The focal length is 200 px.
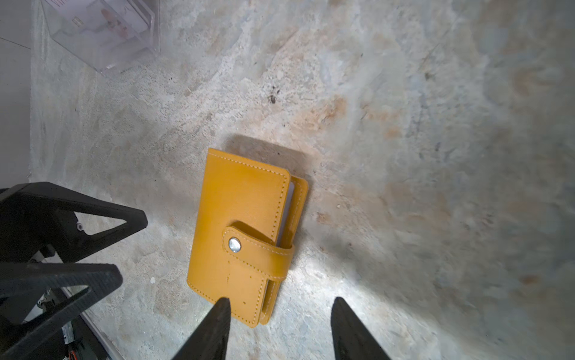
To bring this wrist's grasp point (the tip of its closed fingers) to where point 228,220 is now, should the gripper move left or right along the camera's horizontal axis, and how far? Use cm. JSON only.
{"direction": "left", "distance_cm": 3.3}

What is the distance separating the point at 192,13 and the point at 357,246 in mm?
218

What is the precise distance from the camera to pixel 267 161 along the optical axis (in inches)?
5.76

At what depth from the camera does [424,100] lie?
0.102 m

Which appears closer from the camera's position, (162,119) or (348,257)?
(348,257)

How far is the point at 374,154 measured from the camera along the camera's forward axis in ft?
0.374

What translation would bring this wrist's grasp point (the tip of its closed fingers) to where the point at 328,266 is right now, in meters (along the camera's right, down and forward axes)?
(0.034, -0.007, 0.034)

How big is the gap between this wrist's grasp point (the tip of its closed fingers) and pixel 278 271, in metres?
0.032

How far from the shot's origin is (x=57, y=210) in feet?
0.508

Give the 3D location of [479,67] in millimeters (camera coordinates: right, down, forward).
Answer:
(92, -54, 92)

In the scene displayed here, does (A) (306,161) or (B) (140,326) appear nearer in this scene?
(A) (306,161)

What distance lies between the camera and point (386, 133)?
0.363 ft

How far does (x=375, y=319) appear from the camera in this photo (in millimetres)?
117

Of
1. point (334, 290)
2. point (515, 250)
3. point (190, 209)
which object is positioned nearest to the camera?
point (515, 250)

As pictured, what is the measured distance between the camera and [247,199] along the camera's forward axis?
0.434ft

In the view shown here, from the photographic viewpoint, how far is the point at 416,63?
0.103 metres

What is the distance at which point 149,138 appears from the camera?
0.693 feet

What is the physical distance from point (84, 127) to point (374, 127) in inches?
14.40

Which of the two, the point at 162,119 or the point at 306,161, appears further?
the point at 162,119

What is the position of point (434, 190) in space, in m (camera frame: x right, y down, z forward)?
(0.080, -0.002, 0.102)

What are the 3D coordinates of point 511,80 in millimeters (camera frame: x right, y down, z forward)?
(101, -46, 88)

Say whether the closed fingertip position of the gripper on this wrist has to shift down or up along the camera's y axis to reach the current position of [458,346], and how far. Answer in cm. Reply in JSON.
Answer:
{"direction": "down", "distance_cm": 2.1}

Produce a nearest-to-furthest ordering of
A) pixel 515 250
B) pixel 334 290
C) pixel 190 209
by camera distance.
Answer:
pixel 515 250 → pixel 334 290 → pixel 190 209

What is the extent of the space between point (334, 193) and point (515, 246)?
0.270 ft

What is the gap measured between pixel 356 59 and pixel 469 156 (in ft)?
0.245

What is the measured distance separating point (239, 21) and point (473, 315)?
22.2 cm

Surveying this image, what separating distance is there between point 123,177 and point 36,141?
0.298m
